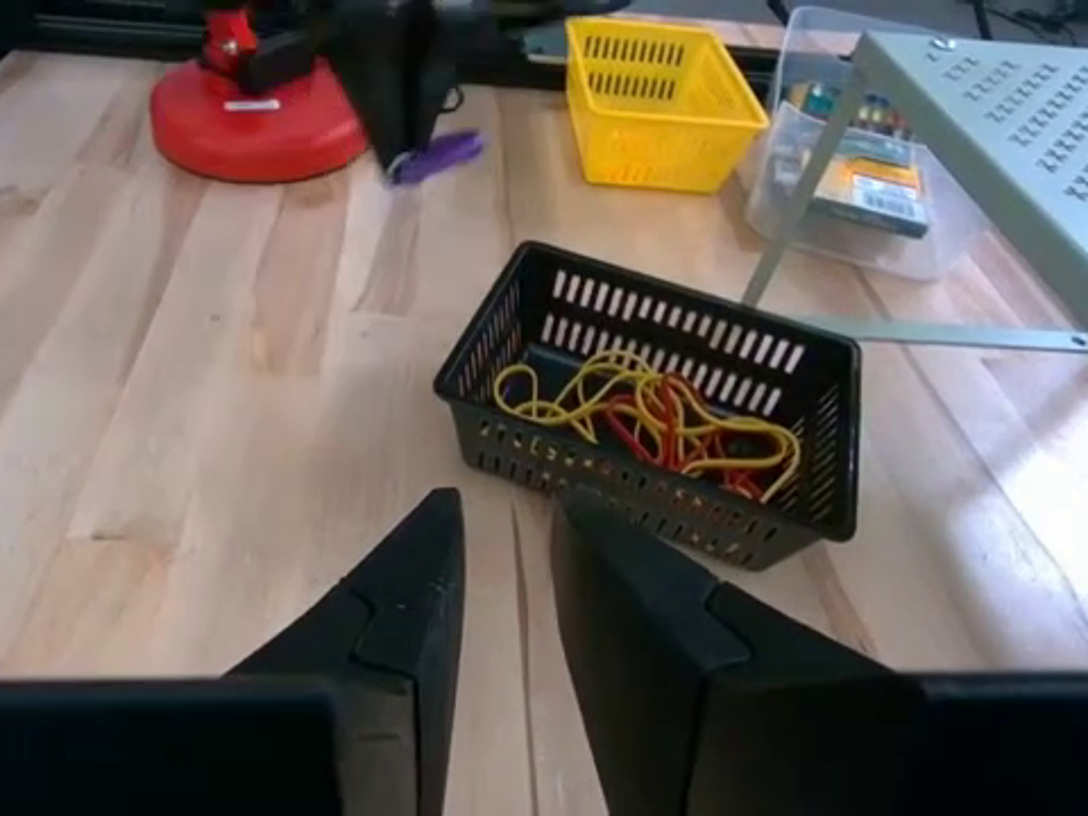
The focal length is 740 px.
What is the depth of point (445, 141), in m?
0.35
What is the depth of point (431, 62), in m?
0.32
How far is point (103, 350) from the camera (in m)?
0.35
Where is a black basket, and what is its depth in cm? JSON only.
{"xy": [570, 307], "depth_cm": 35.2}
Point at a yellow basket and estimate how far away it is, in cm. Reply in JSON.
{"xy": [690, 128], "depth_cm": 44.6}
